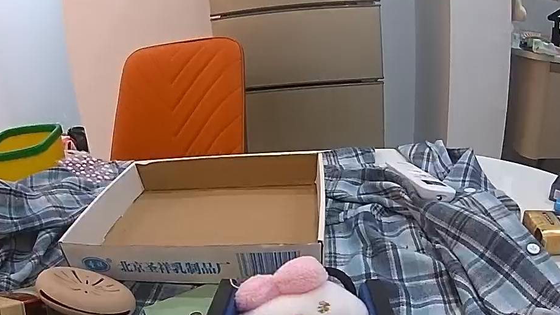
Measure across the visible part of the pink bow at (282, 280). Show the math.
Real size ≈ 2.8 cm
Edge pixels: (235, 297), (324, 267)
Size in pixels = sqrt((324 - 235)^2 + (297 - 267)^2) = 94 px
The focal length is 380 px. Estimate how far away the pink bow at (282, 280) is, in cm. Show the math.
Distance = focal length * real size / size in pixels = 380 * 2.8 / 94 = 11.3 cm
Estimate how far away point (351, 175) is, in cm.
46.1
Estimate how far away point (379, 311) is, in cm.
9.9
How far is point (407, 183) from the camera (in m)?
0.382
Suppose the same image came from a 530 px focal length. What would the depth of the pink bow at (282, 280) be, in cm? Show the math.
Distance = focal length * real size / size in pixels = 530 * 2.8 / 94 = 15.8 cm
